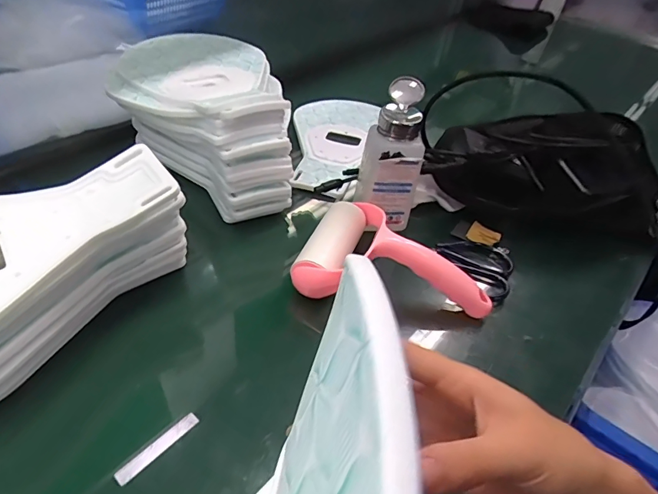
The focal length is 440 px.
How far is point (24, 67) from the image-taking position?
0.67m

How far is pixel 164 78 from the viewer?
492 mm

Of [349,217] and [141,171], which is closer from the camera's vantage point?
[141,171]

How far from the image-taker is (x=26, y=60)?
677 millimetres

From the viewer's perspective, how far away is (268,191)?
0.46m

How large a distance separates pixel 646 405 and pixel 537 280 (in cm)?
29.5

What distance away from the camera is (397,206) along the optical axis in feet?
1.53

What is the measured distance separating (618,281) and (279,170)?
37.3cm

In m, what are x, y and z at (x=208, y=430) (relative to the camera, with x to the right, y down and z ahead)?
(-0.316, 0.479, 1.118)

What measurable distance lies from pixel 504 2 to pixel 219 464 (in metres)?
1.42

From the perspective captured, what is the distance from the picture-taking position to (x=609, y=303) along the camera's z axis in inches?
18.15

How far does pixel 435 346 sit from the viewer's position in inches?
15.36

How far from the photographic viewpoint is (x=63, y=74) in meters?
0.69

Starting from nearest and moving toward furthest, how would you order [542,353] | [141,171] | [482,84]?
1. [141,171]
2. [542,353]
3. [482,84]

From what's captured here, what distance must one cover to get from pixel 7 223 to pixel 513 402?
35.9 centimetres

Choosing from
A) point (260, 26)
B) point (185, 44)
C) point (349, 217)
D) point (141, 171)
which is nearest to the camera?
point (141, 171)

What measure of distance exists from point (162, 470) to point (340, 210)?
0.97 meters

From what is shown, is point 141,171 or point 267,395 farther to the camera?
point 267,395

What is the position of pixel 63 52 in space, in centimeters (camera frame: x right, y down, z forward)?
(-44.0, -32.1, 70.7)

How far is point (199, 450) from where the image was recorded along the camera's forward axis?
43.69 inches

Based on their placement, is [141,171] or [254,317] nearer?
[141,171]

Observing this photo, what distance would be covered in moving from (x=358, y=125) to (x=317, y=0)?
0.84 metres

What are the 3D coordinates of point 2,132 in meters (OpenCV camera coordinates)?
(-0.421, -0.147, 0.543)
